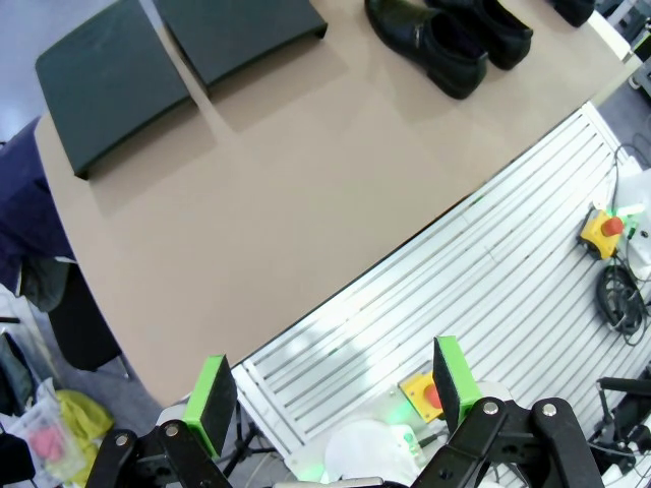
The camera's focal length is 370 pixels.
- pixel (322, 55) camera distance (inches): 22.2
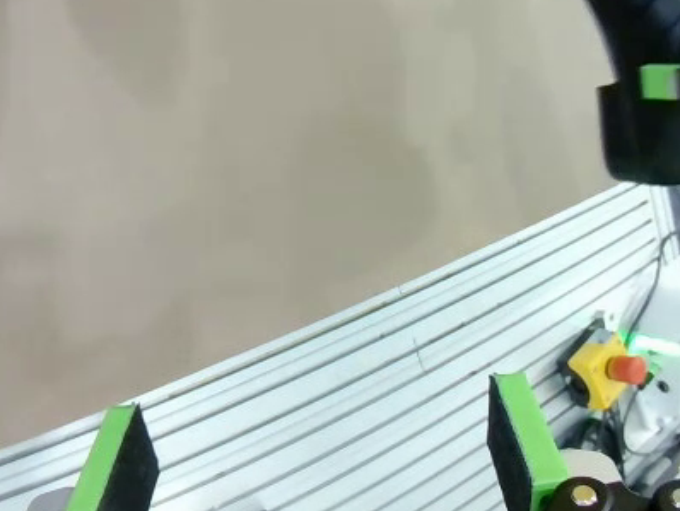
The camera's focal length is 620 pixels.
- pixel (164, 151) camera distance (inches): 15.8
